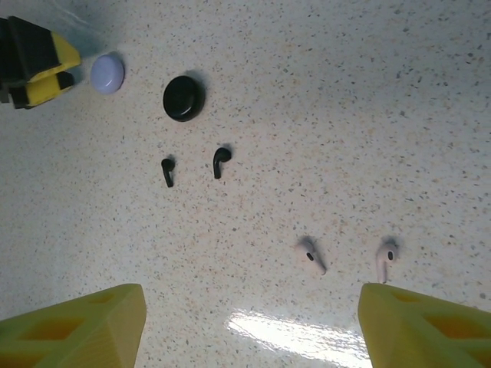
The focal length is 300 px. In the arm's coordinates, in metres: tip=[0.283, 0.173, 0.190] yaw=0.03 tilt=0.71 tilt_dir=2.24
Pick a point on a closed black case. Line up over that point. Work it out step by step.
Closed black case: at (184, 97)
Spot straight below the gripper: (347, 244)
Gap right in the picture ≈ -0.155 m
Gap up in the picture ≈ 0.149 m
Picture right, in the arm's axes = (cos(yaw), sin(yaw)) = (cos(0.03), sin(0.03)) = (1.000, 0.030)
Picture up, in the arm's axes = (-sin(yaw), cos(yaw)) = (-0.030, 1.000)
Move = gap right × picture right + gap up × picture up = -0.155 × (1.000, 0.030) + 0.149 × (-0.030, 1.000) = (-0.159, 0.144) m
Goal = tip + move = (0.283, 0.173) + (-0.159, 0.144) = (0.124, 0.317) m
Length of the move = √((-0.159)² + 0.144²) = 0.215 m
Lined up before the move (within 0.02 m)? 0.215 ≥ 0.02, so no
